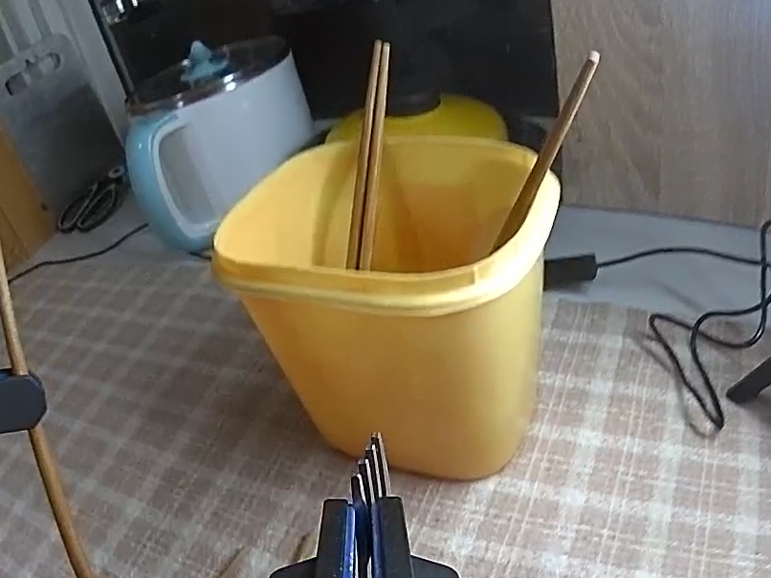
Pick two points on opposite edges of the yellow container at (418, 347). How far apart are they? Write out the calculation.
True size ≈ 16.6 cm
Edge pixels: (358, 453), (396, 137)
Apparent size = √((396 − 358)² + (453 − 137)²) = 318 px
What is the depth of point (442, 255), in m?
0.314
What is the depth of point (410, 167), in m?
0.288
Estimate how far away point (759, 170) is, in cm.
36.1
